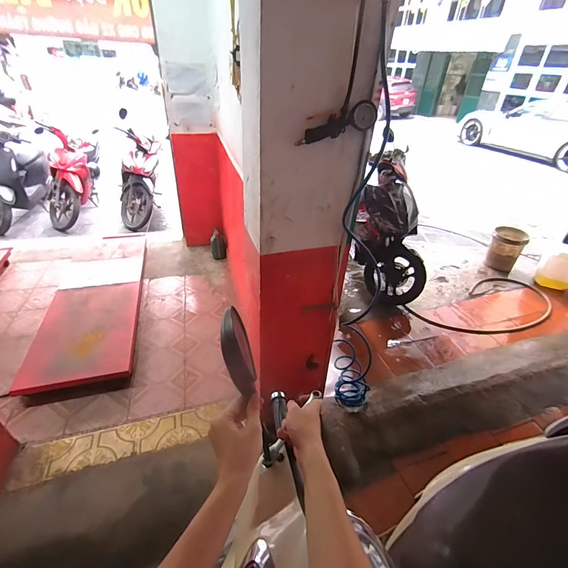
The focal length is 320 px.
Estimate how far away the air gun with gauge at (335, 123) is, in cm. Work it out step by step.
Opposite edges: (296, 146), (375, 106)
Physical size ~ 25.0 cm
Size in pixels = sqrt((375 - 296)**2 + (146 - 106)**2) = 89 px
Distance = focal length * physical size / size in pixels = 320 * 25.0 / 89 = 89.9 cm
